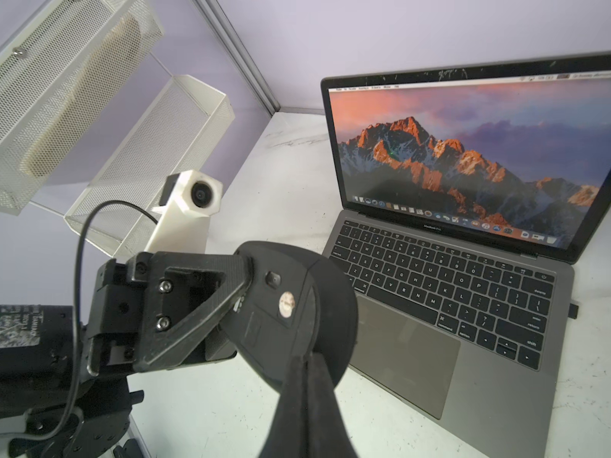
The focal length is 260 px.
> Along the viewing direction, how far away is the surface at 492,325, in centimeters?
Depth: 30.5 centimeters.
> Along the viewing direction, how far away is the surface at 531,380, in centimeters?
Depth: 27.3 centimeters.
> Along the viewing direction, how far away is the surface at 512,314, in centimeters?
Depth: 30.1 centimeters.
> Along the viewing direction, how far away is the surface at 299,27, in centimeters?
Depth: 48.3 centimeters.
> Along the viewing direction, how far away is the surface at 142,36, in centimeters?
Depth: 37.4 centimeters.
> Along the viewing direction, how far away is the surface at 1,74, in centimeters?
Depth: 35.3 centimeters.
